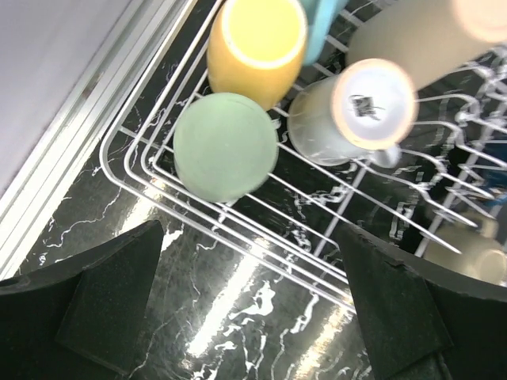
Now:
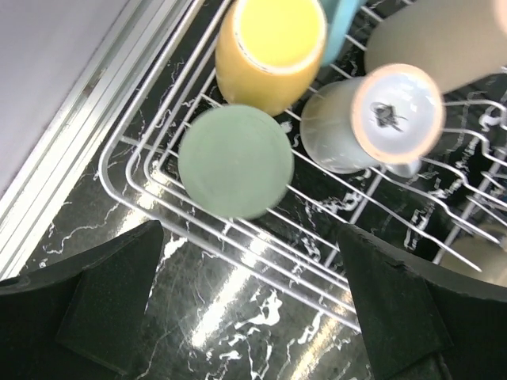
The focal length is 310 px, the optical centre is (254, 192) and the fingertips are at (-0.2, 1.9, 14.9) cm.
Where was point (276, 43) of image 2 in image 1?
[262, 41]
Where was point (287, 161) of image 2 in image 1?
[272, 145]
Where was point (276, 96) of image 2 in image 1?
[264, 91]
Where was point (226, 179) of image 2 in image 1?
[217, 160]
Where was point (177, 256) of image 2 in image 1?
[172, 248]
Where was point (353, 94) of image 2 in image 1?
[333, 86]
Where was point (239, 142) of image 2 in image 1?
[229, 126]
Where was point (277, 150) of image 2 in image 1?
[263, 134]
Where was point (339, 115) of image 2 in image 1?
[322, 108]
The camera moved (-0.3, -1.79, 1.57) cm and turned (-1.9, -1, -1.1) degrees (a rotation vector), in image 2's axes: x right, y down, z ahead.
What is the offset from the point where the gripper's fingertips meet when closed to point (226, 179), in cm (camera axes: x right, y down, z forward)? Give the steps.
Match in image 1: (217, 160)
Lens distortion: small
With the camera's turn undone = (217, 160) rotated by (1.9, 1, 1.1) degrees = (223, 149)
Parallax in y = 149 − 179 = -30 px
Pixels from centre = 149 − 192 = -43 px
Depth = (focal length × move down − pixels from centre × move ahead) / parallax = (310 × (-1.79) − (-43) × 1.57) / (-30) = (-554.9 − (-67.51)) / (-30) = -487.39 / (-30) = 16.2 cm
Right of the camera = (x − centre x) × depth / focal length = (226 − 254) × 16.2 / 310 = -1.5 cm
Down from the camera = (y − centre y) × depth / focal length = (179 − 192) × 16.2 / 310 = -0.7 cm
From the fingertips = (right, down, depth) − fingertips = (-1.5, -0.7, 16.2) − (-0.2, 1.9, 14.9) = (-1.3, -2.6, 1.3) cm
If I closed now, would that point be between the fingertips? no
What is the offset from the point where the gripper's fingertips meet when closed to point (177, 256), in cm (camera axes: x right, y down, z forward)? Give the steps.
Match in image 1: (172, 248)
Lens distortion: small
With the camera's turn undone = (172, 248) rotated by (1.9, 1, 1.1) degrees = (177, 236)
Parallax in y = 236 − 256 = -20 px
Pixels from centre = 236 − 192 = 44 px
Depth = (focal length × move down − pixels from centre × move ahead) / parallax = (310 × (-1.79) − 44 × 1.57) / (-20) = (-554.9 − 69.08) / (-20) = -623.98 / (-20) = 31.2 cm
Right of the camera = (x − centre x) × depth / focal length = (177 − 254) × 31.2 / 310 = -7.7 cm
Down from the camera = (y − centre y) × depth / focal length = (256 − 192) × 31.2 / 310 = 6.4 cm
From the fingertips = (right, down, depth) − fingertips = (-7.7, 6.4, 31.2) − (-0.2, 1.9, 14.9) = (-7.5, 4.5, 16.3) cm
If I closed now, would that point be between the fingertips? no
